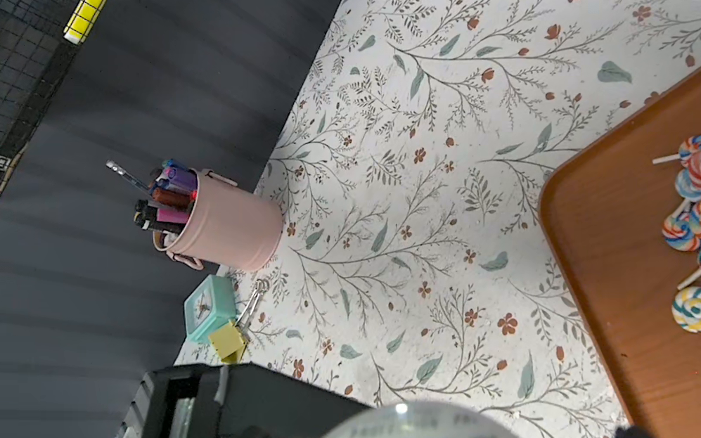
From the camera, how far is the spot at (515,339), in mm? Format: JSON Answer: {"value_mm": 355}
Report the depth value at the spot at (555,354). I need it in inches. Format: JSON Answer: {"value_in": 12.9}
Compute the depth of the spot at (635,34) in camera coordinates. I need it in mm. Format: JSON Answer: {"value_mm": 341}
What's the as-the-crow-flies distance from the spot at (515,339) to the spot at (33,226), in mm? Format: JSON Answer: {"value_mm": 579}
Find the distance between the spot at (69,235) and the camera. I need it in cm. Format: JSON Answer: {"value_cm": 67.4}
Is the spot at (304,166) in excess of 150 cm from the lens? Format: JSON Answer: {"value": false}
